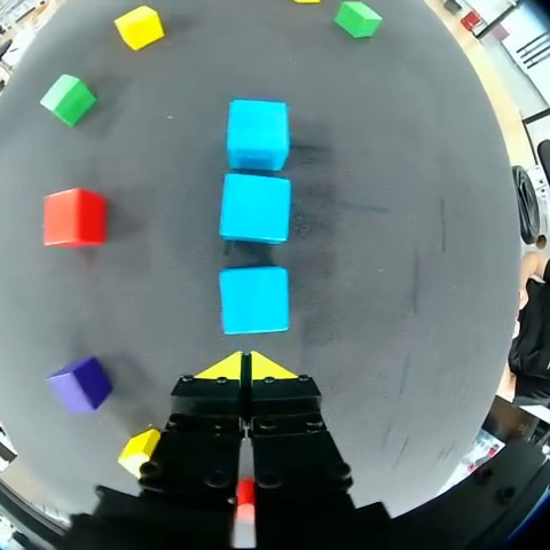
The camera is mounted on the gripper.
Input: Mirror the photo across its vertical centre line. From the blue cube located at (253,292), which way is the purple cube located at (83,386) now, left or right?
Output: right
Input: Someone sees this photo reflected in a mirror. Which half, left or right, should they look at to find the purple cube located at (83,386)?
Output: right
